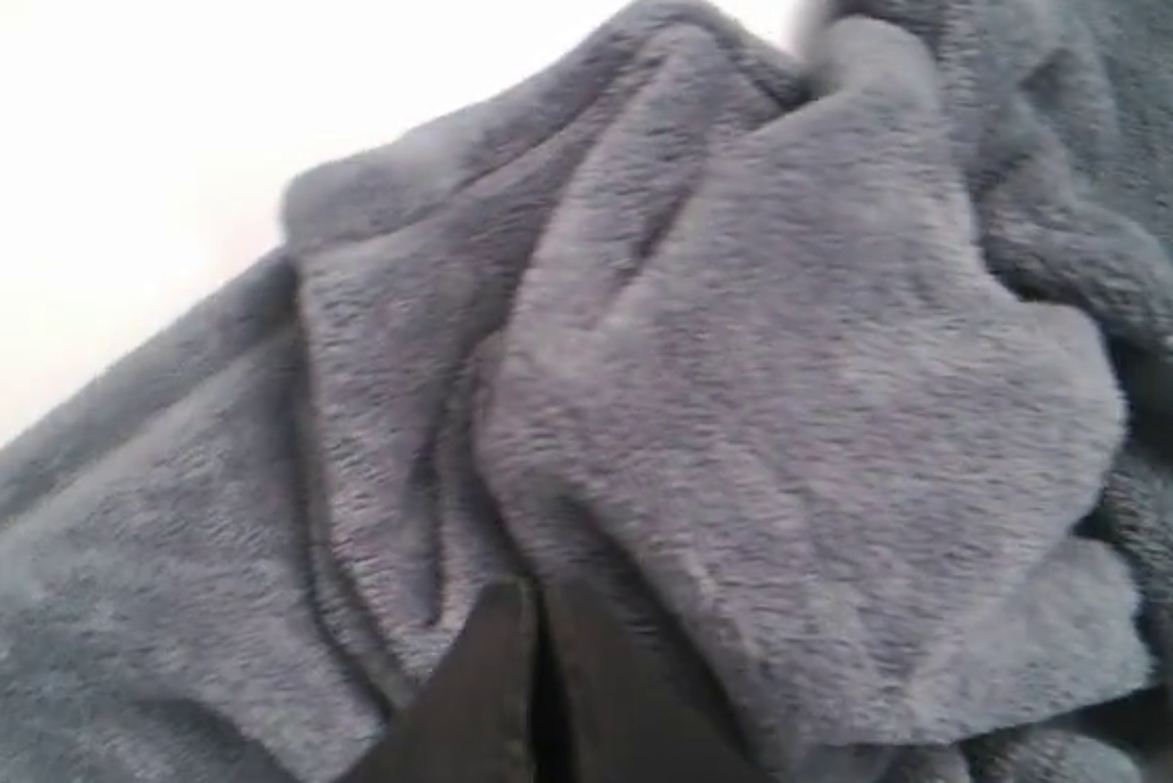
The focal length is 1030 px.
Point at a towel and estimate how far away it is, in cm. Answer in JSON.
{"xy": [712, 328], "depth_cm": 20.1}
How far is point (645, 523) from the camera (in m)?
0.20
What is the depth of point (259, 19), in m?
0.28
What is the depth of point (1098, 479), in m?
0.21
